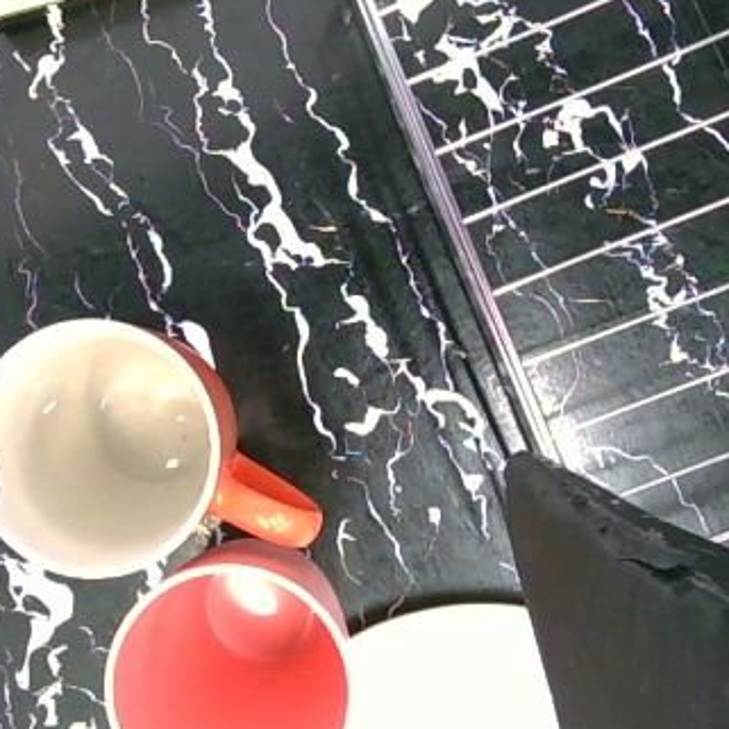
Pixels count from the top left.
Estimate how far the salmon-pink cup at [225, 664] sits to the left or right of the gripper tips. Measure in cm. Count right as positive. -1.3
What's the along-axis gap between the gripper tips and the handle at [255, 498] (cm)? 6.8
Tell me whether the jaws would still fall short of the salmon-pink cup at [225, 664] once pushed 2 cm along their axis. yes
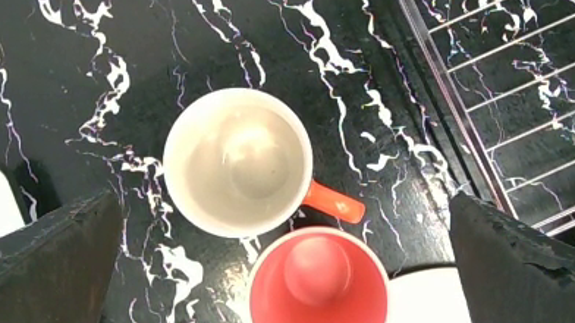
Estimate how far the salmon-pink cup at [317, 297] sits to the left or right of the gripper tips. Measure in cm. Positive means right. +1.9
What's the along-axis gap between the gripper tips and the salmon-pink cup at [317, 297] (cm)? 8.8
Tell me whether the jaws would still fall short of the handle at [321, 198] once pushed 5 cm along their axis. yes
